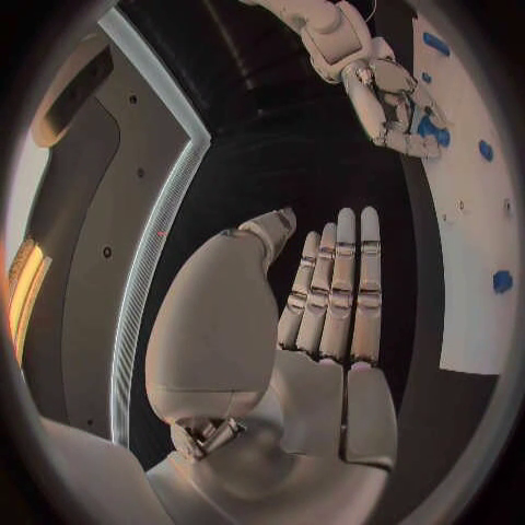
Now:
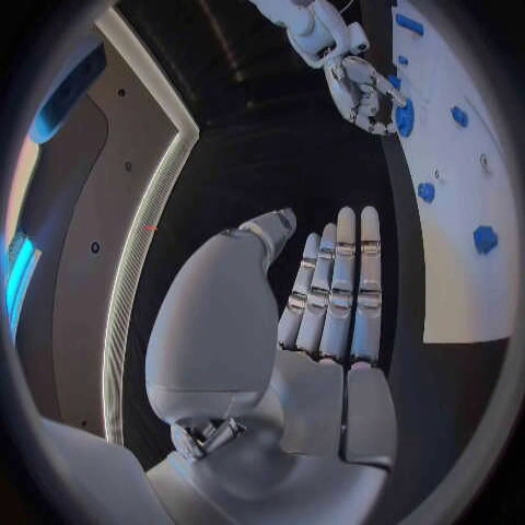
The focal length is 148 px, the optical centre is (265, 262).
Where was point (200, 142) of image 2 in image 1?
[212, 150]
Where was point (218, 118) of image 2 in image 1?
[229, 125]
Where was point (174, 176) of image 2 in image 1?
[186, 183]
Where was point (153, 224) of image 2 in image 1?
[165, 230]
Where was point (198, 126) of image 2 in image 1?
[210, 133]
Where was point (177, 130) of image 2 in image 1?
[189, 137]
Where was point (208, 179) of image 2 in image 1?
[220, 187]
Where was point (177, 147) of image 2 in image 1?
[189, 153]
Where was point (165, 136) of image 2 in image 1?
[177, 143]
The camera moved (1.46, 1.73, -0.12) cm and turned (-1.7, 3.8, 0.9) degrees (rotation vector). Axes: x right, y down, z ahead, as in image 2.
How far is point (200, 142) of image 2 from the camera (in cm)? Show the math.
In image 1: (212, 150)
Lens distortion: too large to triangulate
Estimated depth ~ 126.4 cm
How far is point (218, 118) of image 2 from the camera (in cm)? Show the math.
In image 1: (229, 125)
Lens distortion: too large to triangulate
Estimated depth ~ 126.8 cm
